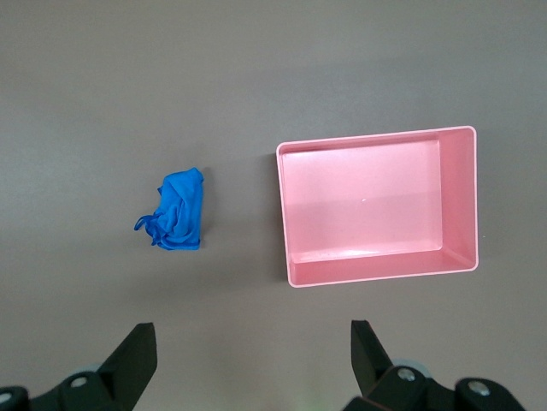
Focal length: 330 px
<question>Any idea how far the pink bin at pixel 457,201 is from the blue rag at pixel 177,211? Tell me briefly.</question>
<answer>Around 19.7 inches.</answer>
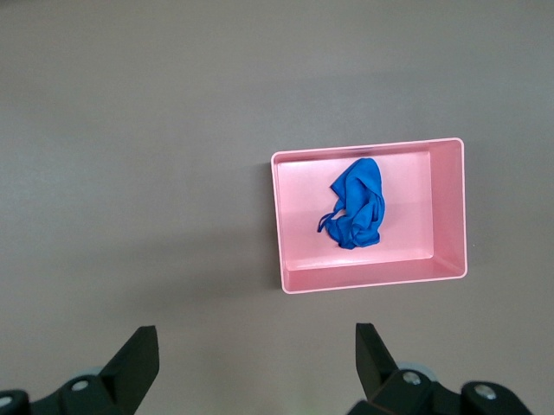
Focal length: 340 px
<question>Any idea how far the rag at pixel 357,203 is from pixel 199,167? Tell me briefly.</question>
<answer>Around 12.0 inches.</answer>
